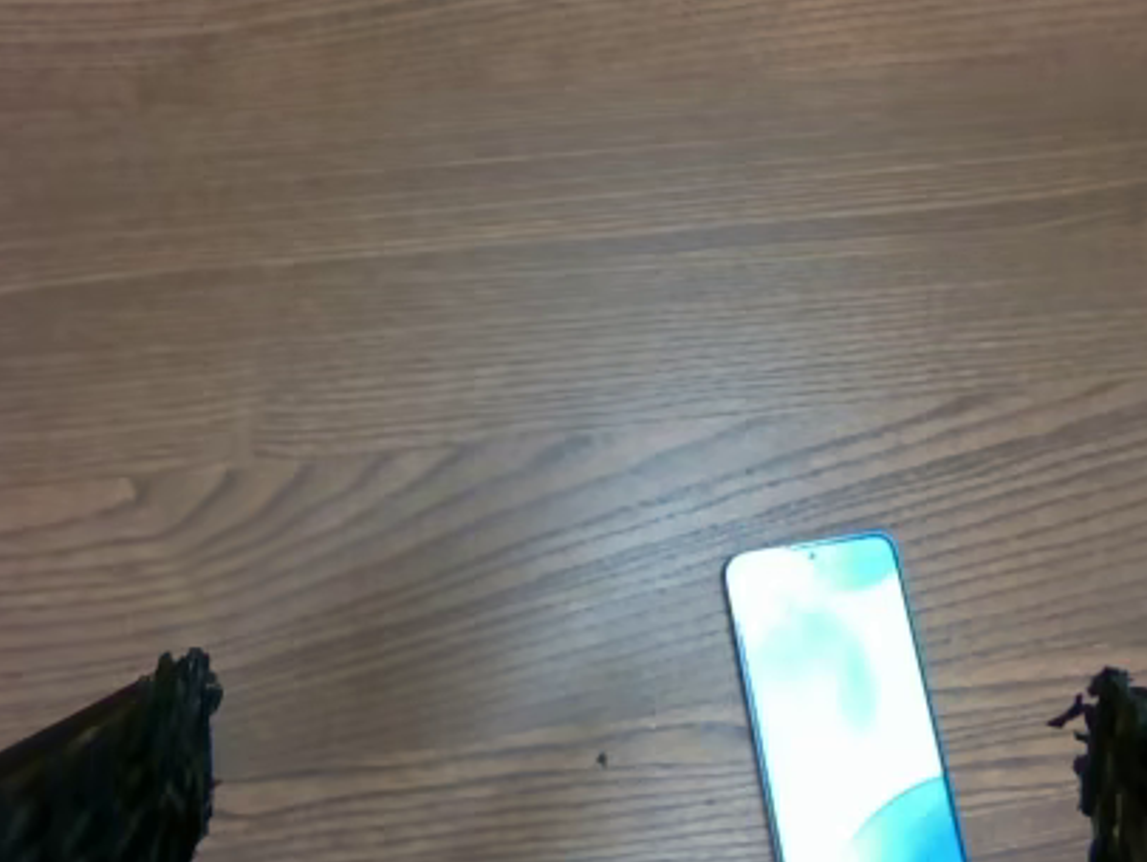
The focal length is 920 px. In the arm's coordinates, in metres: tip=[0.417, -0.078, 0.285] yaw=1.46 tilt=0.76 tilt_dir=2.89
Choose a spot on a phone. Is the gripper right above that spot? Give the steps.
Phone: at (860, 792)
Spot straight below the gripper: (556, 688)
Offset right in the image ≈ 0.122 m
Offset up in the image ≈ -0.039 m
Image right, in the arm's axes = (cos(yaw), sin(yaw)) = (cos(1.46), sin(1.46)) = (0.111, 0.994)
Image up, in the arm's axes = (-sin(yaw), cos(yaw)) = (-0.994, 0.111)
Move = offset right × image right + offset up × image up = 0.122 × (0.111, 0.994) + (-0.039) × (-0.994, 0.111) = (0.052, 0.117) m
Goal = tip + move = (0.417, -0.078) + (0.052, 0.117) = (0.469, 0.039) m
Distance to move = √(0.052² + 0.117²) = 0.128 m
Lined up (within 0.02 m)? 0.128 ≥ 0.02, so no
